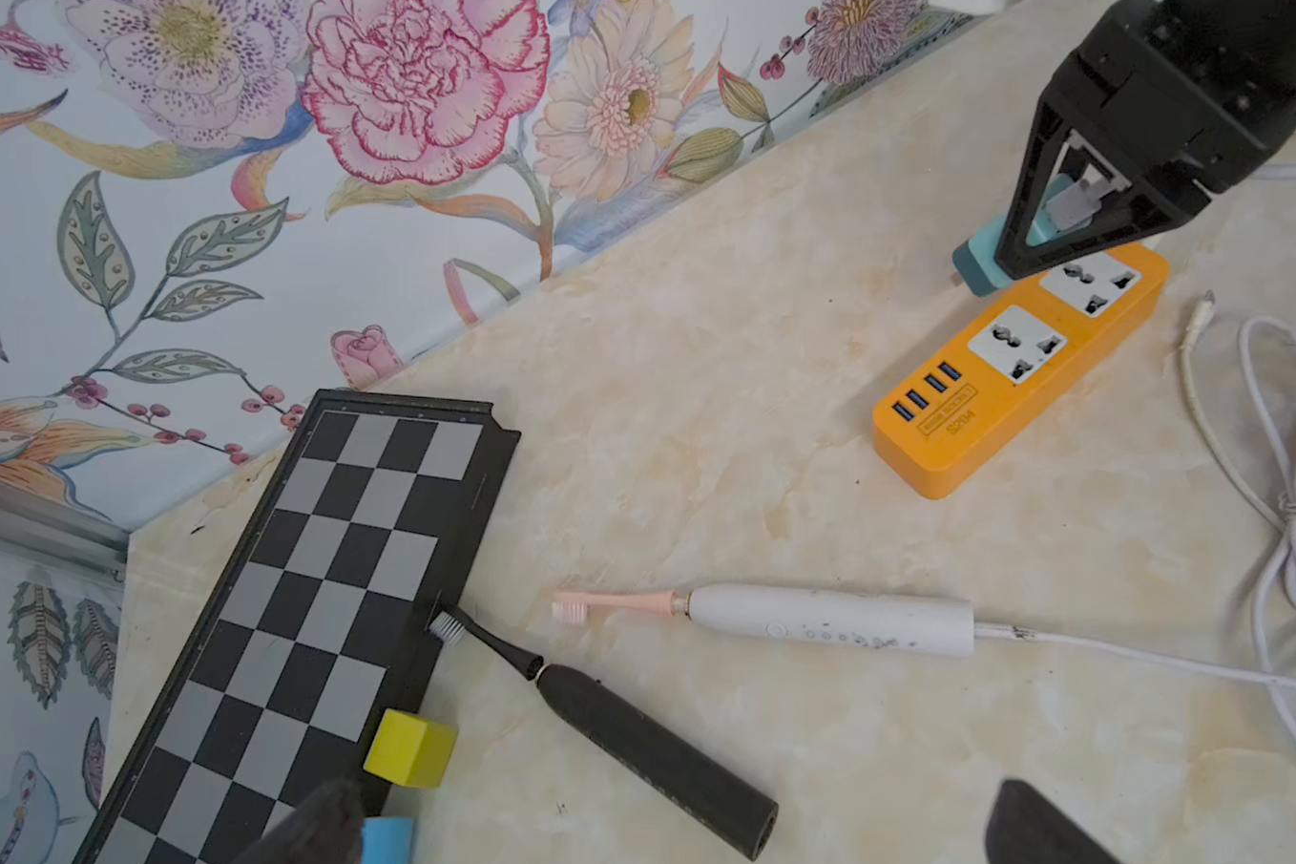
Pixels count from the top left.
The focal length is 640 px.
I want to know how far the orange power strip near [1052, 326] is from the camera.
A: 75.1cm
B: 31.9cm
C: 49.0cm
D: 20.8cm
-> B
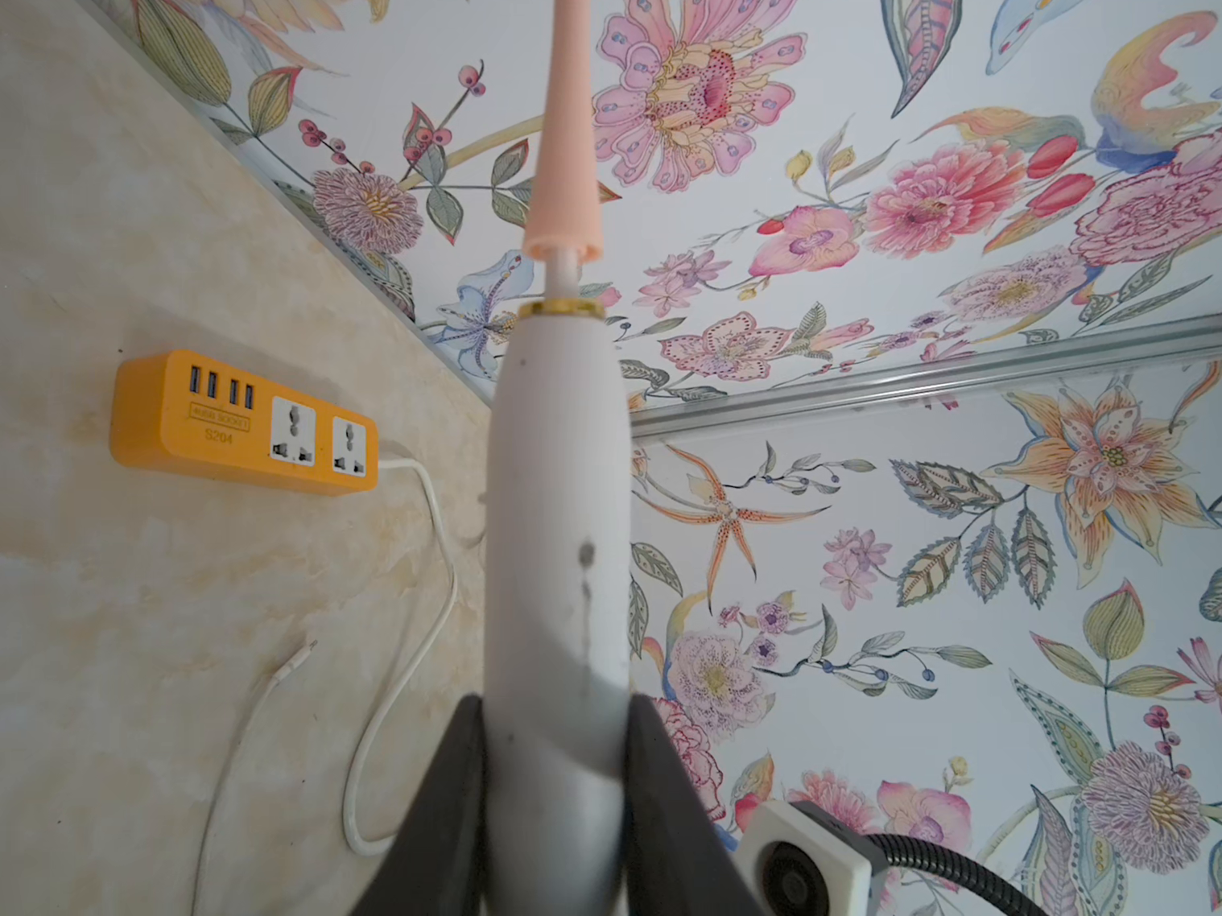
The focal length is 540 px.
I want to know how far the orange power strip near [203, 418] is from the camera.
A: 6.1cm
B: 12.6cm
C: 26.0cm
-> C
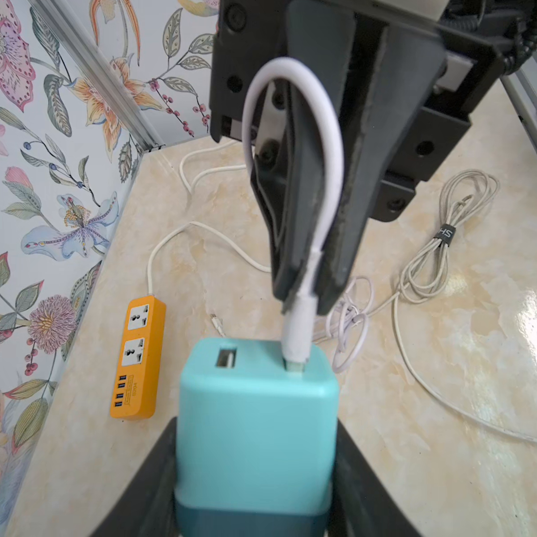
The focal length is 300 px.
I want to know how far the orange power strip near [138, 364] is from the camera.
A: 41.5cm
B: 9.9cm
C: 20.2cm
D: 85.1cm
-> A
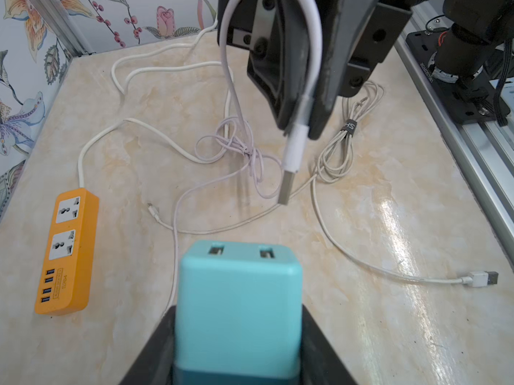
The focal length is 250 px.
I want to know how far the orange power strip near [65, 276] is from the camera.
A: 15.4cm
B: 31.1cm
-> B
